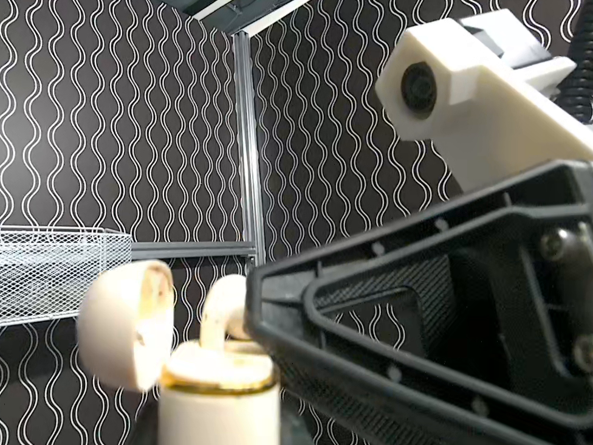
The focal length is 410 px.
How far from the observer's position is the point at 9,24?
0.60m

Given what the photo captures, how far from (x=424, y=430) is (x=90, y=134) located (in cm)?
77.2

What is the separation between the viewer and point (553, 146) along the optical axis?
0.14 metres

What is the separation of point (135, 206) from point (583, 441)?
0.79 m

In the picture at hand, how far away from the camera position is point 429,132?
16.0 cm

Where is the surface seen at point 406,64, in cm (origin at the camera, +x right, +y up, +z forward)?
(3.9, 5.5, 15.7)

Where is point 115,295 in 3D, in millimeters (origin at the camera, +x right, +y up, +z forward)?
(-32, -12, 68)

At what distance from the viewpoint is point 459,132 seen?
157 mm

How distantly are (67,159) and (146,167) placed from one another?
0.17m

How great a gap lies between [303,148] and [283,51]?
0.25 m

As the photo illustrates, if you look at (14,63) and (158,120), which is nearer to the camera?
(14,63)

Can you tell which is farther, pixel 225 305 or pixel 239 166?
pixel 239 166

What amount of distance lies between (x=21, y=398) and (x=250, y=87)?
2.732 feet

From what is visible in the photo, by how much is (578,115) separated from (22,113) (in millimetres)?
728

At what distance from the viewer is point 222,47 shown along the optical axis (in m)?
1.06

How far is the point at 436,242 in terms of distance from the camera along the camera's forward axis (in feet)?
0.34

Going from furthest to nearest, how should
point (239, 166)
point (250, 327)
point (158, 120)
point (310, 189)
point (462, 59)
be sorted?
point (239, 166), point (310, 189), point (158, 120), point (462, 59), point (250, 327)

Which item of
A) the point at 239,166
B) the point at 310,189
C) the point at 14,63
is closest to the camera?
the point at 14,63

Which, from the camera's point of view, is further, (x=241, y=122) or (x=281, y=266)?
(x=241, y=122)

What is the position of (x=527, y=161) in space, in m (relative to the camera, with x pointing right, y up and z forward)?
(0.071, 0.019, 0.144)

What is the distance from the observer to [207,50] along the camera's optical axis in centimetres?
100.7

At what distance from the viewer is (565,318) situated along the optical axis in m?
0.10

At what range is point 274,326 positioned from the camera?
9.4 cm
